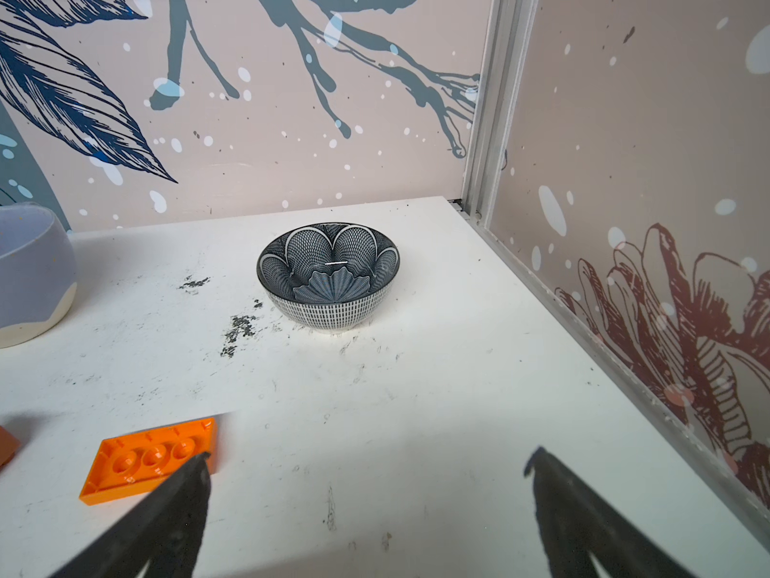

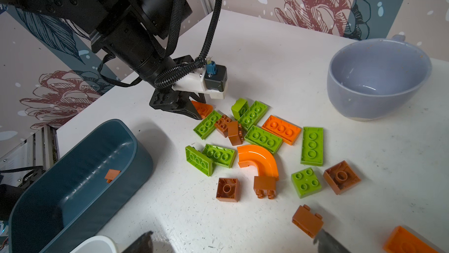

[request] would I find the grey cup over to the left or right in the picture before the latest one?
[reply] left
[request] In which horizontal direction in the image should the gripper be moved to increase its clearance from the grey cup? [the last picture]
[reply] left
